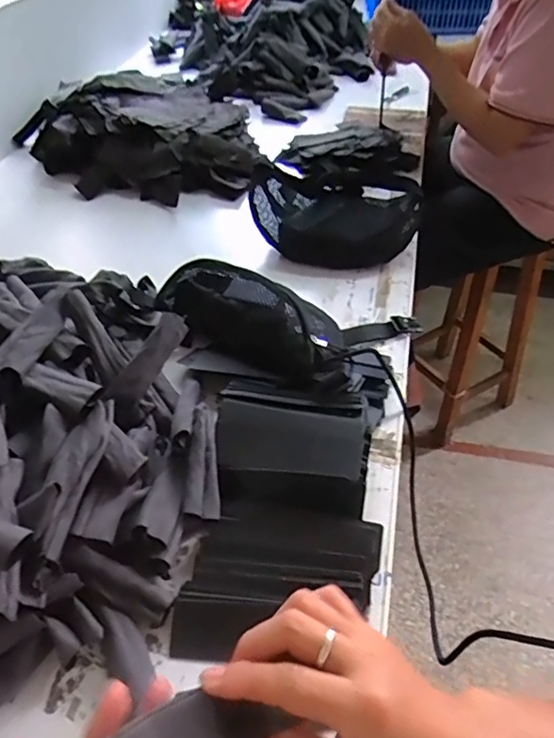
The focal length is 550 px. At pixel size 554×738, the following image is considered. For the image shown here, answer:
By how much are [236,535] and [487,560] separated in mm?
1065

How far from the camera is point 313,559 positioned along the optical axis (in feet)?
1.622

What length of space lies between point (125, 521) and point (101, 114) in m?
0.859

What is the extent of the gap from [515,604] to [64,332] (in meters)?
1.229

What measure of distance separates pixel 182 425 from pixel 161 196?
1.905ft

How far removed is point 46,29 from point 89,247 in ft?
2.222

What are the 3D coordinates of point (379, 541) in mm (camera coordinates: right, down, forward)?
(96, 162, 515)

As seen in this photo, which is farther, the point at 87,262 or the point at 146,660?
the point at 87,262

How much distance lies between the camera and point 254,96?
130.7cm

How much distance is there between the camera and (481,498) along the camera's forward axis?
1.456m

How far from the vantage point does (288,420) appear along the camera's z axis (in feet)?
1.874

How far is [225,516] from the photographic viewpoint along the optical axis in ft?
1.734

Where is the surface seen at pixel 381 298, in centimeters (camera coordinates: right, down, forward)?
(15.6, -10.5, 82.7)

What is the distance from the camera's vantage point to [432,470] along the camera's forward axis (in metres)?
1.506

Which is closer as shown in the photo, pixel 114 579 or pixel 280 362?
pixel 114 579

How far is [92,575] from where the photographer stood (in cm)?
47.0

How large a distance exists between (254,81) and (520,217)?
27.83 inches

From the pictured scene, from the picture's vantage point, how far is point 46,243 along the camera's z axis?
3.349 feet

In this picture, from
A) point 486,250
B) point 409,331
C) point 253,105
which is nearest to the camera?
point 409,331

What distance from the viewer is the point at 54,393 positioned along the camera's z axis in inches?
19.43

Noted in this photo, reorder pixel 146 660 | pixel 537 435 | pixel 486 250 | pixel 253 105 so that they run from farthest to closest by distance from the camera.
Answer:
pixel 537 435 > pixel 253 105 > pixel 486 250 > pixel 146 660

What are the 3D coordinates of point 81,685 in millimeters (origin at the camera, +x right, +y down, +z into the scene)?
(-159, 258, 449)

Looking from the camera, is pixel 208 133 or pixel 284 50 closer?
pixel 208 133
